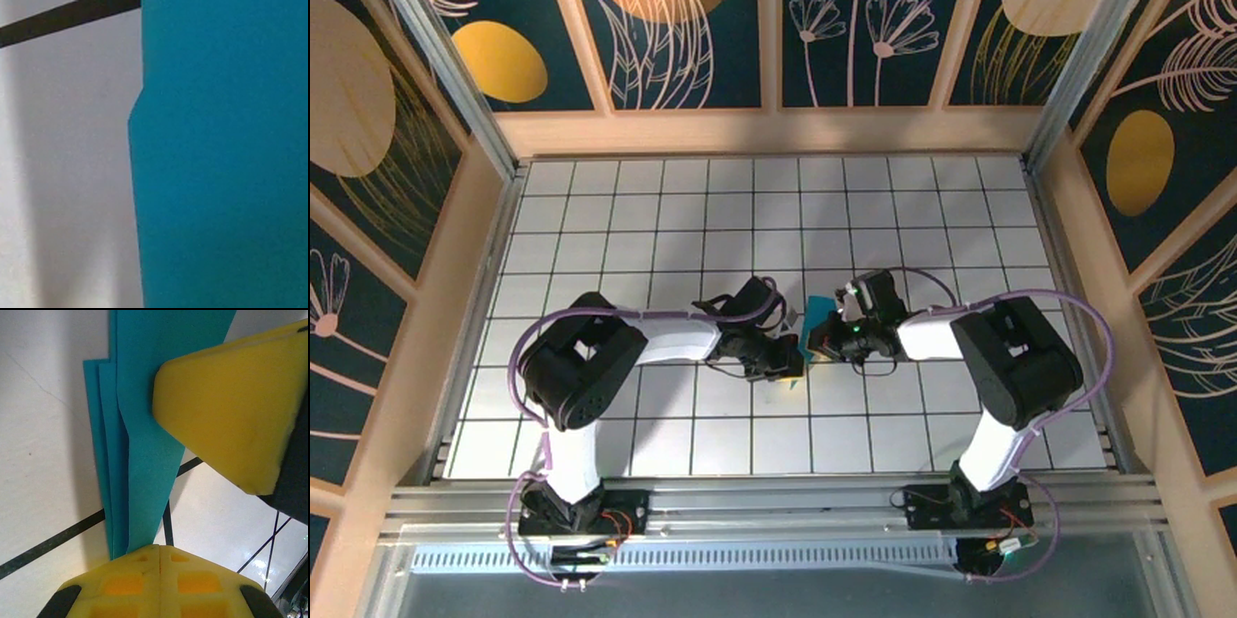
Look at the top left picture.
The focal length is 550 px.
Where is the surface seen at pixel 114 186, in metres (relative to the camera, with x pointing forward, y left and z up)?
(0.097, 0.007, -0.006)

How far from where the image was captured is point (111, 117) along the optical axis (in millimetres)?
94

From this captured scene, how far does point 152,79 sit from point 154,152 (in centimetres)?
1.1

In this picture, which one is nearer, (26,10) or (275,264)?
(275,264)

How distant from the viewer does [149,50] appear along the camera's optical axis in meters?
0.082

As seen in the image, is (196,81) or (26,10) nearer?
(196,81)

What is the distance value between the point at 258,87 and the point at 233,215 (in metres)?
0.018

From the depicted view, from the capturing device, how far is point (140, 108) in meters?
0.086

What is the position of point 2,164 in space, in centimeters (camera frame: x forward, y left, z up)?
(13.2, 3.6, -0.3)

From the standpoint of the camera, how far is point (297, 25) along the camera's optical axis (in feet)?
0.207

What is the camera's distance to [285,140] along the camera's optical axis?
67mm

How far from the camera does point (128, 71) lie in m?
0.088

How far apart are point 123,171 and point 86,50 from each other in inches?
0.84

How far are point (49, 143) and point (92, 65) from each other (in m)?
0.024

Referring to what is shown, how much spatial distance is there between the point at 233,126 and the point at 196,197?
0.043ft

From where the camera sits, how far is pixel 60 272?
0.120 meters

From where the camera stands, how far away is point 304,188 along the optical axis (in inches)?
2.59

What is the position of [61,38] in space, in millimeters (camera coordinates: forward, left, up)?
(101, 16, 20)

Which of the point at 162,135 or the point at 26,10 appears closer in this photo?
the point at 162,135

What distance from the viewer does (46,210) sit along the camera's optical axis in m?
0.119
